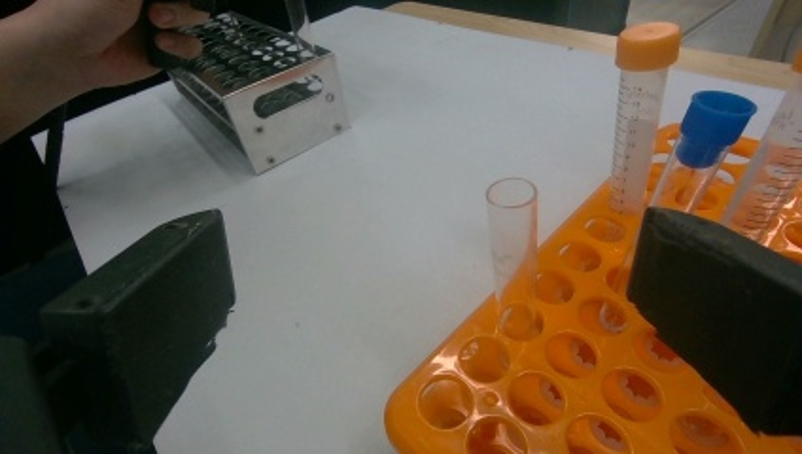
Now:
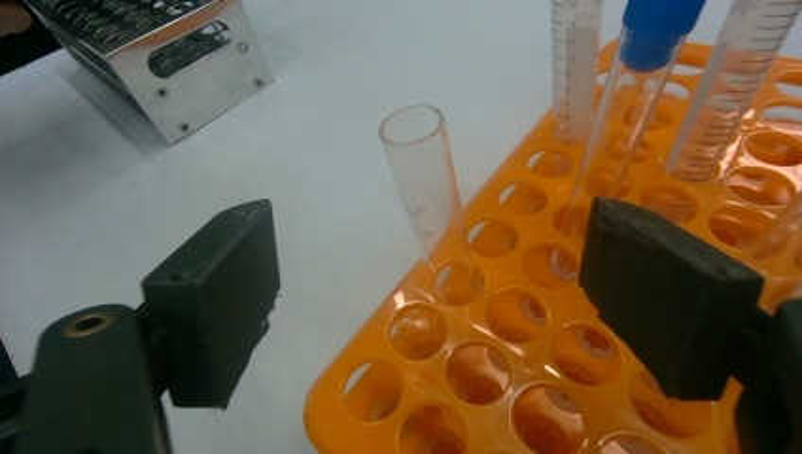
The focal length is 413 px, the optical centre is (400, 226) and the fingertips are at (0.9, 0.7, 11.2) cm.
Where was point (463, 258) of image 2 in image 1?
[527, 301]
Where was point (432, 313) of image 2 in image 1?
[496, 345]
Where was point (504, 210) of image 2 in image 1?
[562, 265]
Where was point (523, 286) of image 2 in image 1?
[577, 331]
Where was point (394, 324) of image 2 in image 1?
[465, 349]
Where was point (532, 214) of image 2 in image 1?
[587, 271]
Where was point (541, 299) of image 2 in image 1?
[593, 344]
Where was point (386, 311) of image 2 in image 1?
[459, 337]
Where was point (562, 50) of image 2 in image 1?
[624, 137]
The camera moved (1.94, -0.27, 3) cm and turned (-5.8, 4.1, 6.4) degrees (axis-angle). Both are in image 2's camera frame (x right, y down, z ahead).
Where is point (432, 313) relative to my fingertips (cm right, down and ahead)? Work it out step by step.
Match in image 1: (496, 345)
Lens distortion: small
Without the rotation = (496, 345) rotated by (5.8, -4.1, -6.4) degrees = (473, 290)
Parallax in x = 473 - 432 = 41 px
Pixels from centre = 473 - 400 = 73 px
Depth = (focal length * move right - pixels from centre * move ahead) / parallax = (413 * 1.94 - 73 * 3) / 41 = (801.22 - 219) / 41 = 582.22 / 41 = 14.2 cm
Right of the camera = (x - centre x) * depth / focal length = (432 - 400) * 14.2 / 413 = 1.1 cm
Down from the camera = (y - centre y) * depth / focal length = (313 - 226) * 14.2 / 413 = 3.0 cm
From the fingertips = (right, down, depth) - fingertips = (1.1, 3.0, 14.2) - (0.9, 0.7, 11.2) = (0.2, 2.3, 3.0) cm
Between the fingers? no
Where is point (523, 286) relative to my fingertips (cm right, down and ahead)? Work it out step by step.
Match in image 1: (577, 331)
Lens distortion: small
Without the rotation = (577, 331) rotated by (5.8, -4.1, -6.4) degrees = (548, 268)
Parallax in x = 548 - 523 = 25 px
Pixels from centre = 548 - 400 = 148 px
Depth = (focal length * move right - pixels from centre * move ahead) / parallax = (413 * 1.94 - 148 * 3) / 25 = (801.22 - 444) / 25 = 357.22 / 25 = 14.3 cm
Right of the camera = (x - centre x) * depth / focal length = (523 - 400) * 14.3 / 413 = 4.3 cm
Down from the camera = (y - centre y) * depth / focal length = (286 - 226) * 14.3 / 413 = 2.1 cm
From the fingertips = (right, down, depth) - fingertips = (4.3, 2.1, 14.3) - (0.9, 0.7, 11.2) = (3.4, 1.4, 3.1) cm
Between the fingers? no
